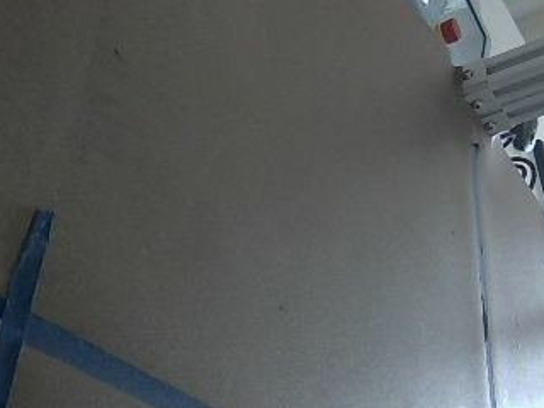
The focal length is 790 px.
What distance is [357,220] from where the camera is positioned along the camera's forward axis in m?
0.44

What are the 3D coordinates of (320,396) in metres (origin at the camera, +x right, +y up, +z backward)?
(0.022, -0.089, -0.358)

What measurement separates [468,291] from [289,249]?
23.9 centimetres

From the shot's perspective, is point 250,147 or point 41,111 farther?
point 250,147

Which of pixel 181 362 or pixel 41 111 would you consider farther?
pixel 181 362

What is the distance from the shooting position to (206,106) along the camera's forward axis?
0.34m

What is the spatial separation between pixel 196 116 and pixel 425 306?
0.23 metres

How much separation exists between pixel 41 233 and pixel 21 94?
0.152 feet

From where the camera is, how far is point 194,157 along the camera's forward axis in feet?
1.07

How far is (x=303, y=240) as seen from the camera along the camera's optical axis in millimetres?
384

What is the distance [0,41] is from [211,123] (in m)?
0.11

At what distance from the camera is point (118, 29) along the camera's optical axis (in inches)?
12.08

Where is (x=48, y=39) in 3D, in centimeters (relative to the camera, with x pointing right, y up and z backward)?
(-7.7, 5.6, -27.2)

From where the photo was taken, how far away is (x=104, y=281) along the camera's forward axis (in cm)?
26.2

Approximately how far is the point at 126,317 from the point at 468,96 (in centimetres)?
47.9

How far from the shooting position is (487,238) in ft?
2.08

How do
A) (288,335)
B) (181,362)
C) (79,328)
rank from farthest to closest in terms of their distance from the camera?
(288,335) → (181,362) → (79,328)

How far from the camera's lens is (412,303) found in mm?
476

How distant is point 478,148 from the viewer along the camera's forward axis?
0.68m

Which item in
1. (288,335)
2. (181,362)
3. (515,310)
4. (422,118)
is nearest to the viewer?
(181,362)

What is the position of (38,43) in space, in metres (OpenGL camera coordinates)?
(-0.079, 0.054, -0.267)

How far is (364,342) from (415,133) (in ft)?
0.66
